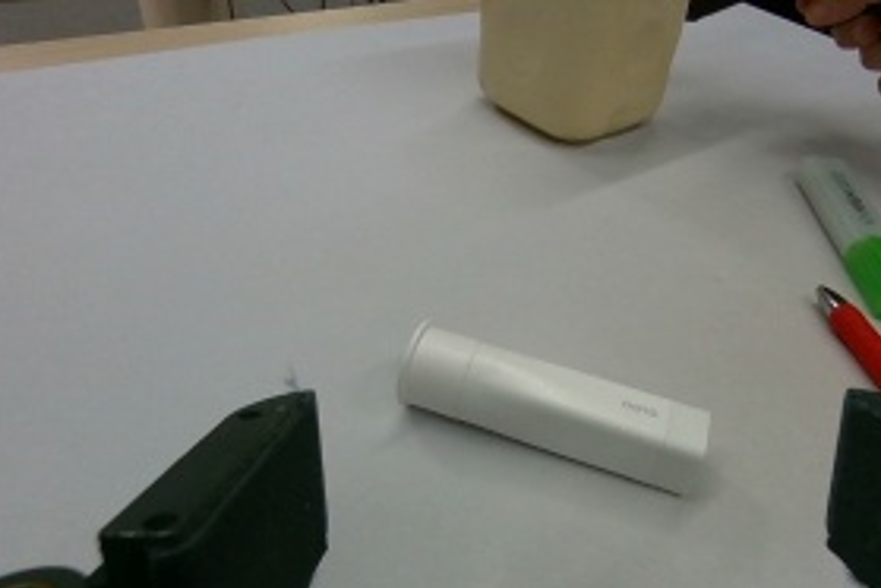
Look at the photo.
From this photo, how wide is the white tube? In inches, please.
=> Roughly 1.0 inches
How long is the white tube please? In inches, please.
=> Roughly 3.5 inches
